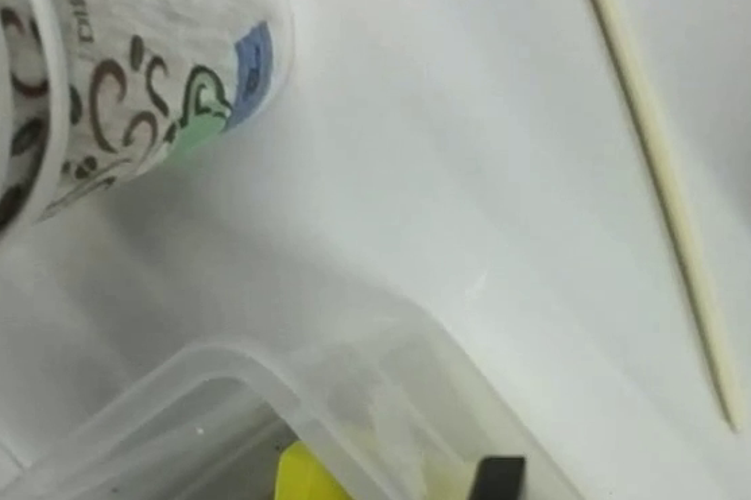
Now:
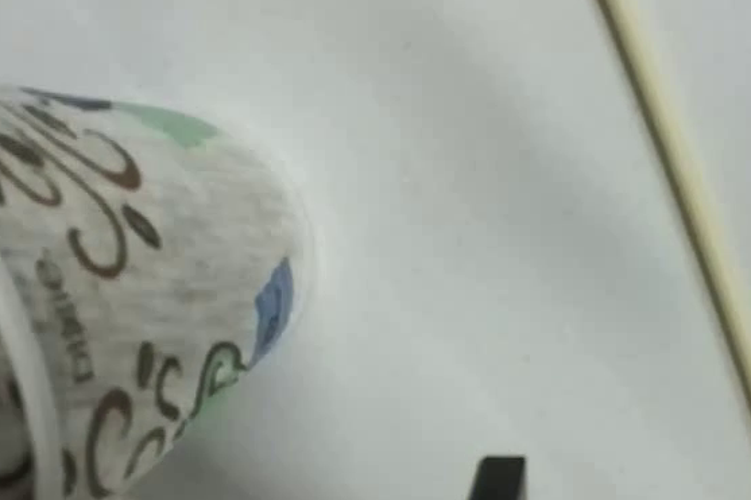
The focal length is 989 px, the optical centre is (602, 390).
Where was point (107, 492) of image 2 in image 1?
[108, 145]
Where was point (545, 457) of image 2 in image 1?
[482, 210]
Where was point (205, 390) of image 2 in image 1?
[191, 105]
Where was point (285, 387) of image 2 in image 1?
[267, 145]
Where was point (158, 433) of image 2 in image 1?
[150, 117]
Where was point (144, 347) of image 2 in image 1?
[136, 39]
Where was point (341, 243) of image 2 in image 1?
[315, 22]
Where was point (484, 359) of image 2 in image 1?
[432, 123]
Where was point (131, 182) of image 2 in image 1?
out of view
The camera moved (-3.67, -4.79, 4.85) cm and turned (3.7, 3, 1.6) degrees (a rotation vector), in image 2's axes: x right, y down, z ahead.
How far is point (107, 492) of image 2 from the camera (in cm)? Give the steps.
Same point in image 1: (108, 145)
Lens distortion: small
With the camera's turn undone = (108, 145) rotated by (-3.7, -3, -1.6) degrees = (43, 221)
Disparity in y = 221 - 492 = -271 px
Pixels from centre = 221 - 390 = -169 px
Depth = (focal length * move down - pixels from centre * move ahead) / disparity = (989 * (-4.79) - (-169) * 4.85) / (-271) = (-4737.31 - (-819.65)) / (-271) = -3917.66 / (-271) = 14.5 cm
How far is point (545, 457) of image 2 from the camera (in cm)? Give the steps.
Same point in image 1: (482, 210)
Lens distortion: small
With the camera's turn undone = (482, 210) rotated by (-3.7, -3, -1.6) degrees = (426, 278)
Disparity in y = 278 - 457 = -179 px
Pixels from centre = 278 - 390 = -112 px
Depth = (focal length * move down - pixels from centre * move ahead) / disparity = (989 * (-4.79) - (-112) * 4.85) / (-179) = (-4737.31 - (-543.2)) / (-179) = -4194.11 / (-179) = 23.4 cm
